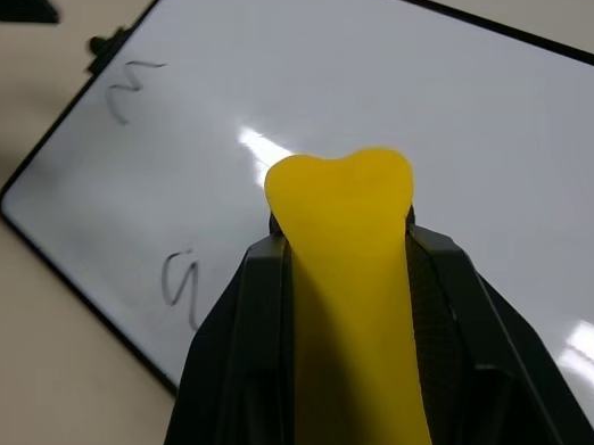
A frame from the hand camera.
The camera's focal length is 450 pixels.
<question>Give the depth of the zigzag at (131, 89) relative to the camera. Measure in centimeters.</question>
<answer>About 22.8 centimeters.</answer>
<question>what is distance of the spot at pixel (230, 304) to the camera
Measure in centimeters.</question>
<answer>Roughly 7.4 centimeters from the viewpoint.</answer>
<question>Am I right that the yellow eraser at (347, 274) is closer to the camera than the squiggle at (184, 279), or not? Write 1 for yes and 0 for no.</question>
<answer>1</answer>
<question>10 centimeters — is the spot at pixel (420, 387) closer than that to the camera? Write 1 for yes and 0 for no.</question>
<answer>1</answer>
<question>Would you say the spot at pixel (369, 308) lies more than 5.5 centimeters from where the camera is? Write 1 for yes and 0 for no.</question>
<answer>1</answer>
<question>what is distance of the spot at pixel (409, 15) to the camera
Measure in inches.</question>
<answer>Depth: 7.8 inches.</answer>
